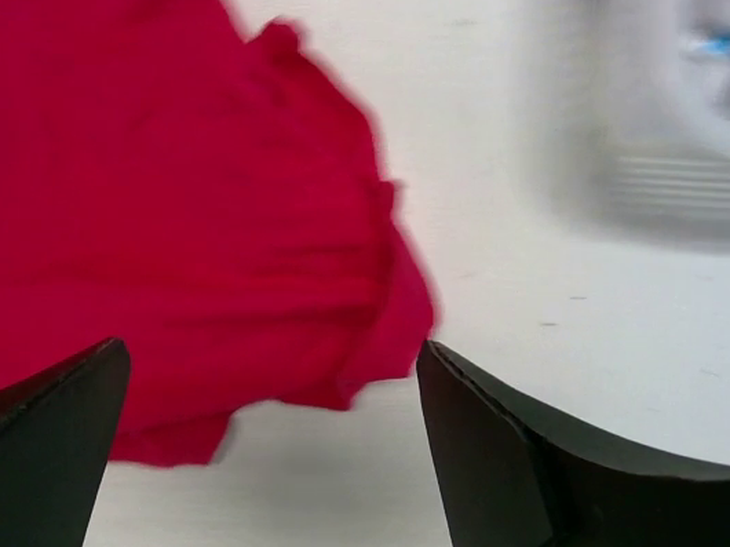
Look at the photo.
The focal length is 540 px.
Query: How far to the left or right of where the gripper is pointing is the red cloth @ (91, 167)?
Result: left 10.4 cm
Query: Forward gap along the tool axis between gripper tips and the red cloth?
Result: ~15.2 cm
